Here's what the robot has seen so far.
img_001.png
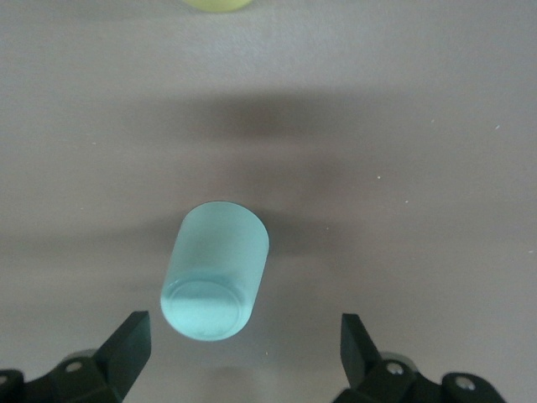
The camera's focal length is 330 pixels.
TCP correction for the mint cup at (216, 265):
Left: 0.9 inches / up: 0.7 inches
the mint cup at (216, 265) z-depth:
7.7 inches
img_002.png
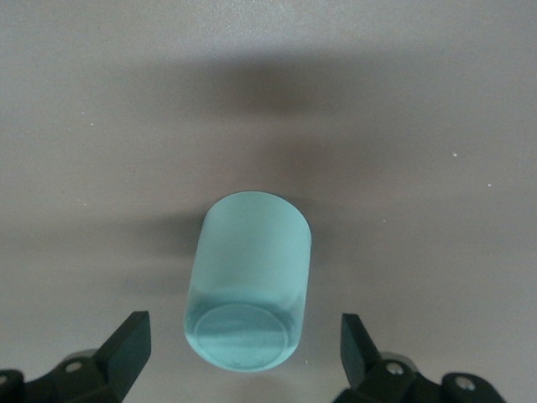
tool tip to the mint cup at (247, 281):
1.1 inches
